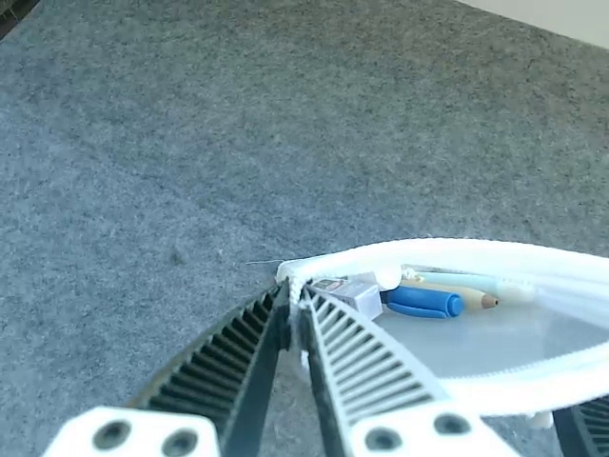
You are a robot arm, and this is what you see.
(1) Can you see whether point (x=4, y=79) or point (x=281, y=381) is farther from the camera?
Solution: Probably point (x=4, y=79).
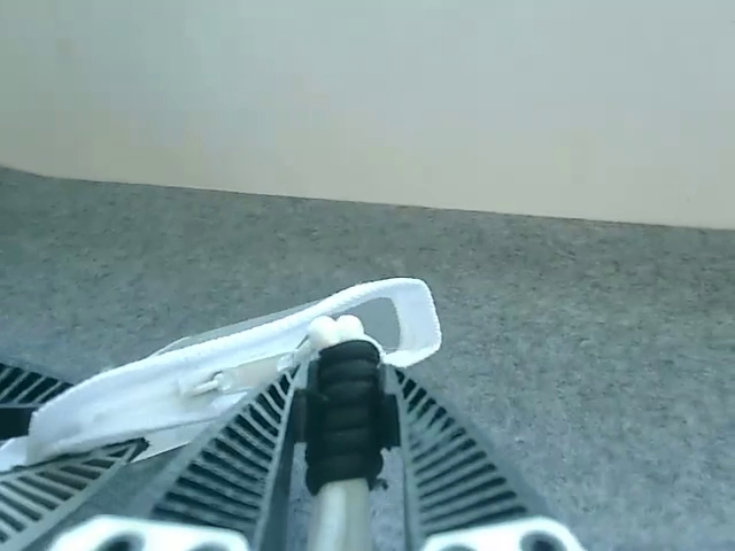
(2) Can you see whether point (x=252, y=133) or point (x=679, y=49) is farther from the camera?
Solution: Probably point (x=252, y=133).
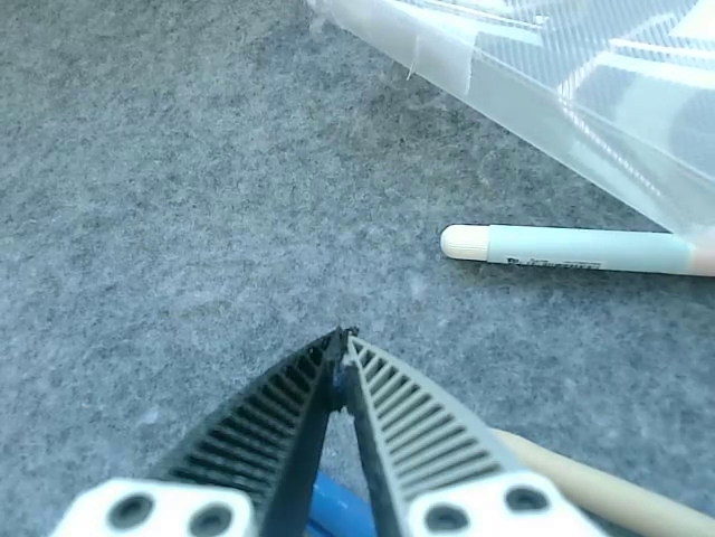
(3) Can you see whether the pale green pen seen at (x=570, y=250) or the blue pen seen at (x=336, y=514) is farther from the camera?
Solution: Probably the pale green pen.
